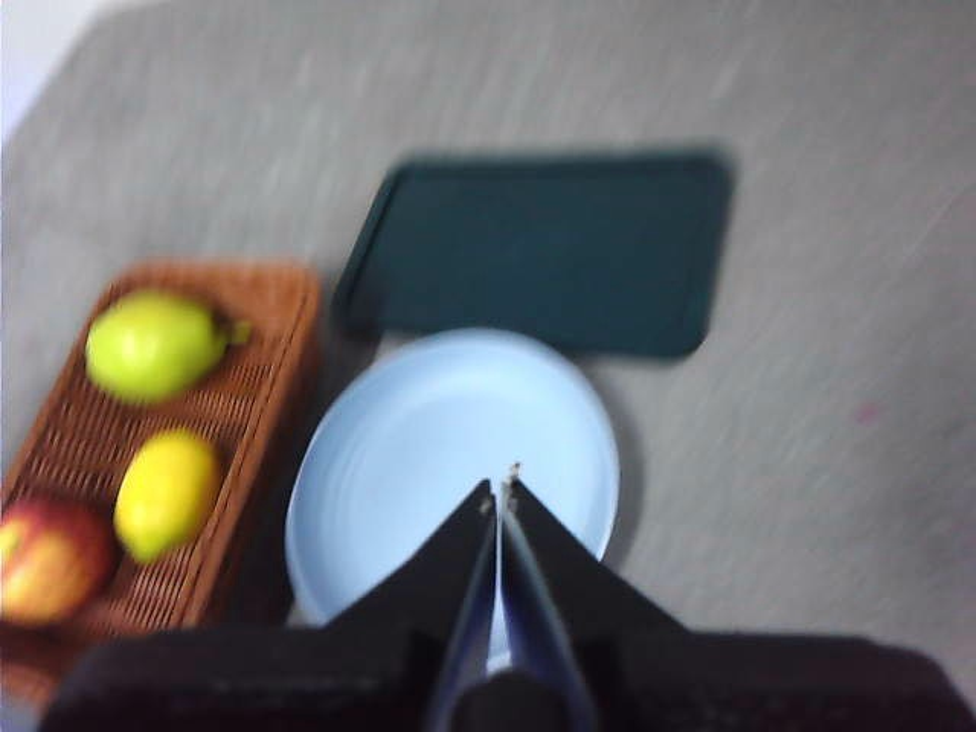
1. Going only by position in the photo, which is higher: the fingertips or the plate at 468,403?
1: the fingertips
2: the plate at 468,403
2
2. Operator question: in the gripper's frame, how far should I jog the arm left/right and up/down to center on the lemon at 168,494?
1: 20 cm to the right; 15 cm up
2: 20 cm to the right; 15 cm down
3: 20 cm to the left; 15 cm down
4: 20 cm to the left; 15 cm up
3
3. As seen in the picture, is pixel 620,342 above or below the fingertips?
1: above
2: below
1
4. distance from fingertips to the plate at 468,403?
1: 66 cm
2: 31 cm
2
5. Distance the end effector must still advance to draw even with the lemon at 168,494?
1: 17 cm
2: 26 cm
2
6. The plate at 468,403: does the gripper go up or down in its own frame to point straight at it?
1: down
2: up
1
